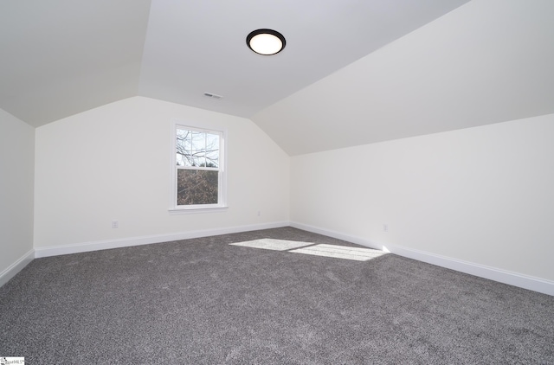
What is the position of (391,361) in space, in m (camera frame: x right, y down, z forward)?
(0.66, 1.03, 1.30)

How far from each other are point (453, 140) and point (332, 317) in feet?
8.43

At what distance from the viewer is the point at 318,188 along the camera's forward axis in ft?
15.5

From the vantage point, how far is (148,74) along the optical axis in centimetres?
297

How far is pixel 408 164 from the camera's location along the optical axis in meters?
3.25

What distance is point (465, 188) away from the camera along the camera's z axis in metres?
2.68

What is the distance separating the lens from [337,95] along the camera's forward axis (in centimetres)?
320

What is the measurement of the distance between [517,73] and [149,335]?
11.8ft

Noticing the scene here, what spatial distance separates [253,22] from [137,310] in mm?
2618

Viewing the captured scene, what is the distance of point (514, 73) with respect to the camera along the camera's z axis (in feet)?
6.55

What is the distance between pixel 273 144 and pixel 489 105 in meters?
3.71

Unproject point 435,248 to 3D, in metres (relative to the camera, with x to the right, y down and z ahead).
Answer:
(2.05, 0.86, 2.92)

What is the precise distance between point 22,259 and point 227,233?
2.74 metres

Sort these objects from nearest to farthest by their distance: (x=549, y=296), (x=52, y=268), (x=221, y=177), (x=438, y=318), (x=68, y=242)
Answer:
(x=438, y=318) < (x=549, y=296) < (x=52, y=268) < (x=68, y=242) < (x=221, y=177)

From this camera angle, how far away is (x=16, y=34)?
146 centimetres

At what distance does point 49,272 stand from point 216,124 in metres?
3.20

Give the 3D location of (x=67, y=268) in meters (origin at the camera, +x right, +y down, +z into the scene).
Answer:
(-2.45, 1.00, 2.64)

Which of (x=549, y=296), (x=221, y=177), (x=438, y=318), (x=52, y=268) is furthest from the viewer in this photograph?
(x=221, y=177)

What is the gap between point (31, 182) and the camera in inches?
115

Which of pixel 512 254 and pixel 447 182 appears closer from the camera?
pixel 512 254

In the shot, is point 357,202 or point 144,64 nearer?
point 144,64

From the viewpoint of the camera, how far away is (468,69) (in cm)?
213

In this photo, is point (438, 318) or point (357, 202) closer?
point (438, 318)
